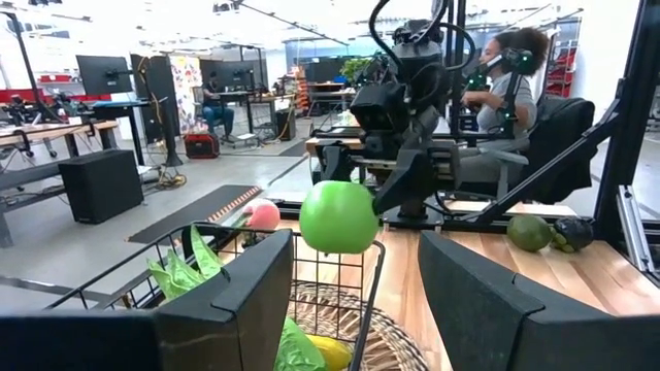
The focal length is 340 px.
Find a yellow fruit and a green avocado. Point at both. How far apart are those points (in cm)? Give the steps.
Yellow fruit: at (335, 351), depth ≈ 35.2 cm
Green avocado: at (528, 230), depth ≈ 61.6 cm
Gap across the image ≈ 37.3 cm
Depth gap = 61.6 − 35.2 = 26.4 cm
Total distance = √(gap across the image² + depth gap²) = √(37.3² + 26.4²) = 45.7 cm
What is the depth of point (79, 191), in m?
2.92
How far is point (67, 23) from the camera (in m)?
4.45
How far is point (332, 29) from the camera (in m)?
5.15
